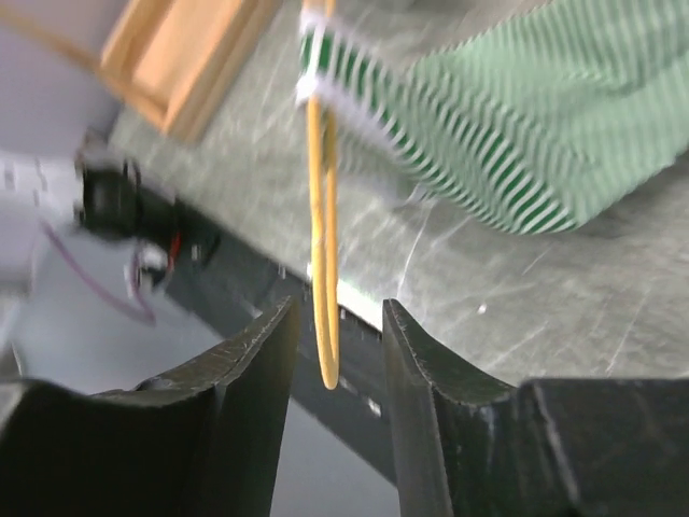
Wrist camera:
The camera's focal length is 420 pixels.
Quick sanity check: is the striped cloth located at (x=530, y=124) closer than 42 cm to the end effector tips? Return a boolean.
true
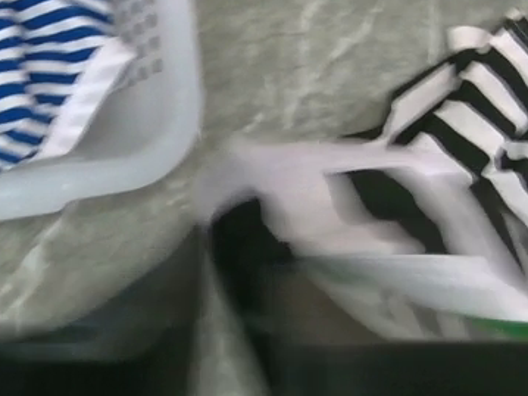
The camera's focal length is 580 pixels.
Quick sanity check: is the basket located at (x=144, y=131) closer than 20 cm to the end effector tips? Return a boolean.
true
